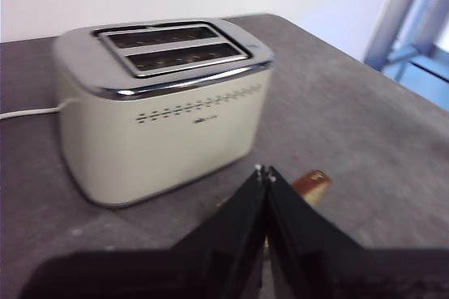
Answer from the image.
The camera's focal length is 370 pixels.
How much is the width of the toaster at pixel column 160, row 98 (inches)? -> 9.9 in
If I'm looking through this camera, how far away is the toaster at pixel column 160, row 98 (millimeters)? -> 380 mm
